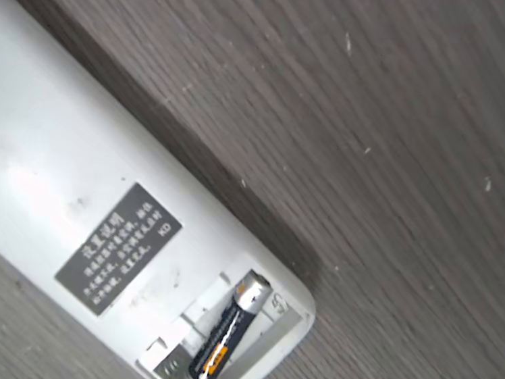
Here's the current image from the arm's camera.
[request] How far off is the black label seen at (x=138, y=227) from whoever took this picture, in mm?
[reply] about 128 millimetres
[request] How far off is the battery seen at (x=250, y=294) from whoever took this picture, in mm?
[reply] about 136 millimetres
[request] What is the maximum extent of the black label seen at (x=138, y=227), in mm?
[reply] about 36 millimetres
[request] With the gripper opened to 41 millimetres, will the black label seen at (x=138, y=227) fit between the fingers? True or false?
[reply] true
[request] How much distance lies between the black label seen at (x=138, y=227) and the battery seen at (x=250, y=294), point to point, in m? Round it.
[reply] about 0.04 metres
